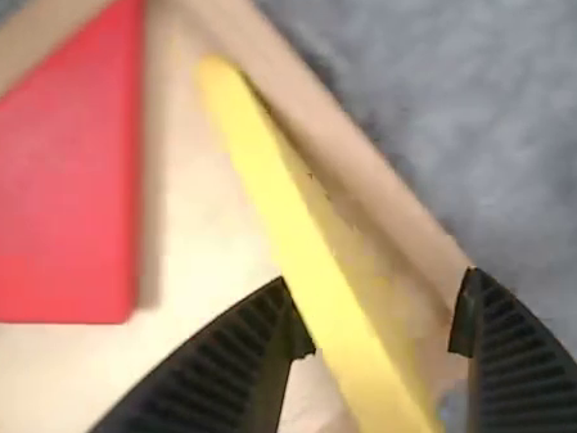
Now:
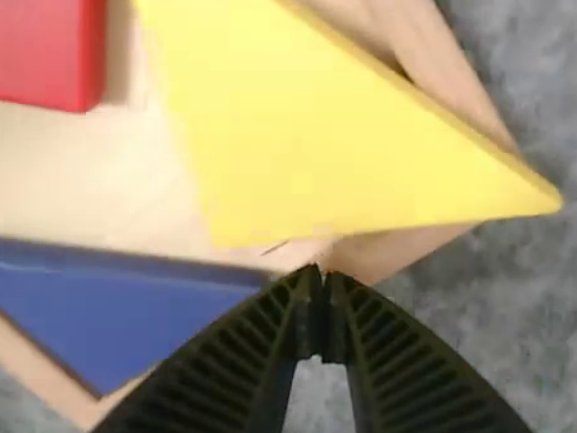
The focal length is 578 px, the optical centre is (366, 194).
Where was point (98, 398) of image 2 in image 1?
out of view
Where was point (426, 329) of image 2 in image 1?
on the gripper
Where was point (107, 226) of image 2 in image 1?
out of view
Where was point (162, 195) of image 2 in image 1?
hidden
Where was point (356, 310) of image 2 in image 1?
on the gripper
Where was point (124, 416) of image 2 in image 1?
on the gripper
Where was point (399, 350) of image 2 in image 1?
on the gripper
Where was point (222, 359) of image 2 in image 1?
on the gripper
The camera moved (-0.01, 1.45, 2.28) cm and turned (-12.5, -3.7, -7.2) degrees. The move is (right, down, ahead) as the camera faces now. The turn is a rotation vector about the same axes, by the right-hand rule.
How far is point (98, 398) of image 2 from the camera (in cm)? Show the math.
Match in image 1: out of view, so can't triangulate
Estimated depth ≈ 13.7 cm
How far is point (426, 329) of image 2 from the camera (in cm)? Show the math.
Match in image 1: it moves with the camera, so can't triangulate
Estimated depth ≈ 10.5 cm
